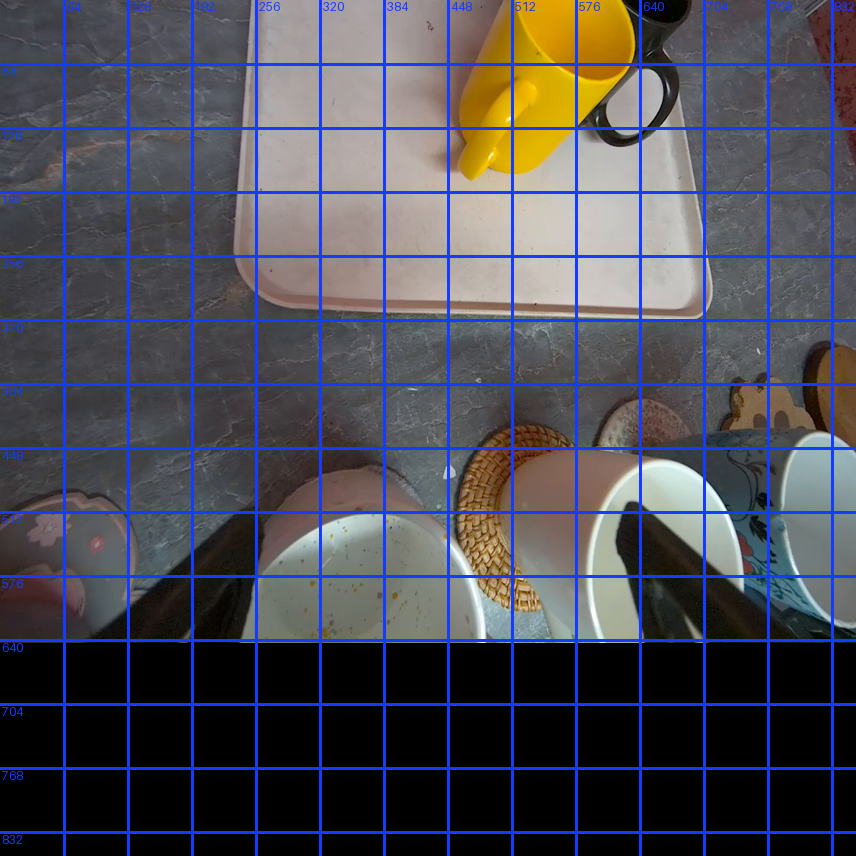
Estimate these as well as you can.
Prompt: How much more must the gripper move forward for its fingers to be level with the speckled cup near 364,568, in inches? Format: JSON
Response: {"answer_in": 2.3}

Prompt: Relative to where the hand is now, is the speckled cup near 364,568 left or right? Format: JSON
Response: {"answer": "left"}

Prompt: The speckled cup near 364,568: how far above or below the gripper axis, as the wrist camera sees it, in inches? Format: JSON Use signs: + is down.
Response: {"down_in": 4.5}

